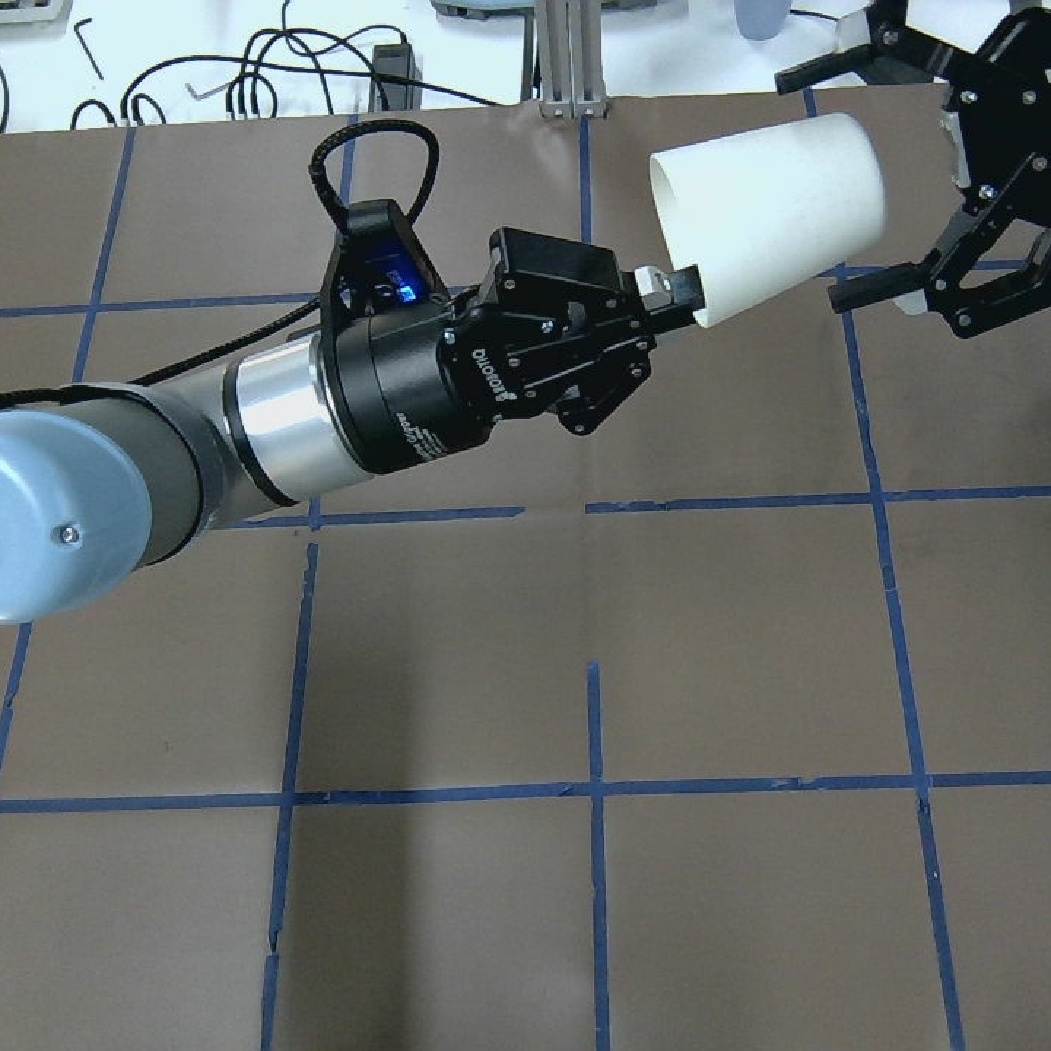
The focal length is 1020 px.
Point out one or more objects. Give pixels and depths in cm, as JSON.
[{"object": "aluminium frame post", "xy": [571, 32], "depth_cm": 97.2}, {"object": "blue cup on desk", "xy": [758, 19], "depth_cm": 117.8}]
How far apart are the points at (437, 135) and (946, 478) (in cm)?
62.1
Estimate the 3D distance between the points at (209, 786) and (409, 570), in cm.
23.2
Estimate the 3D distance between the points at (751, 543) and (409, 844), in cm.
36.7
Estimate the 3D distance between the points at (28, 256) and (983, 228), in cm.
96.4
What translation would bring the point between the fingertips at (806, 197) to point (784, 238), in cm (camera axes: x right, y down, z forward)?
-1.3, 2.3, -1.9
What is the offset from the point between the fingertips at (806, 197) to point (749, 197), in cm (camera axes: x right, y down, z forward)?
-2.9, 0.8, -2.6
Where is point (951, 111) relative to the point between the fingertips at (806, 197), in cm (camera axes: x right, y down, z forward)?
5.0, -2.5, -2.8
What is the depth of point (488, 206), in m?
1.03
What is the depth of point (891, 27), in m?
0.39
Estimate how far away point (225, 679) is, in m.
0.84
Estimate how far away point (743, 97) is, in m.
1.06
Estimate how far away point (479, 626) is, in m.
0.84
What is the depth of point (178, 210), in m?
1.05
